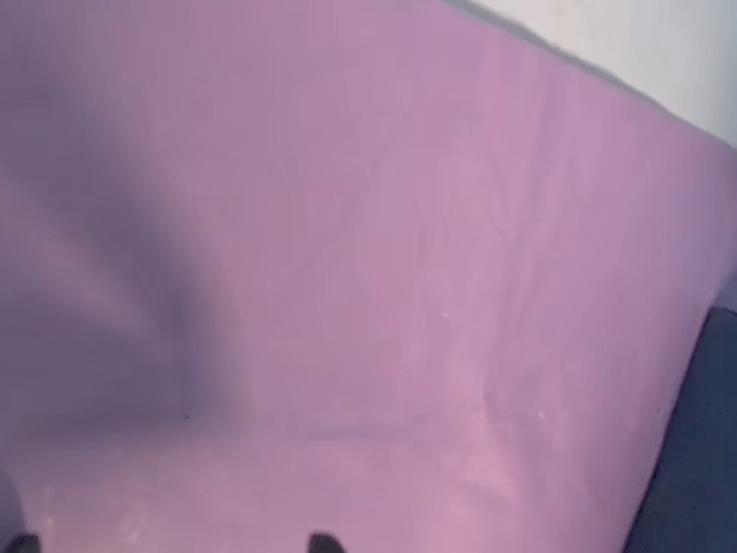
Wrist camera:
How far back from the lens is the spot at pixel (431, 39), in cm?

12.2

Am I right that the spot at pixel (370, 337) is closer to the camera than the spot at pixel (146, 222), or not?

no

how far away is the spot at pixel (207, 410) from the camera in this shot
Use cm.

11.2

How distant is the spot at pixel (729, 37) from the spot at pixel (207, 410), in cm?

13.7

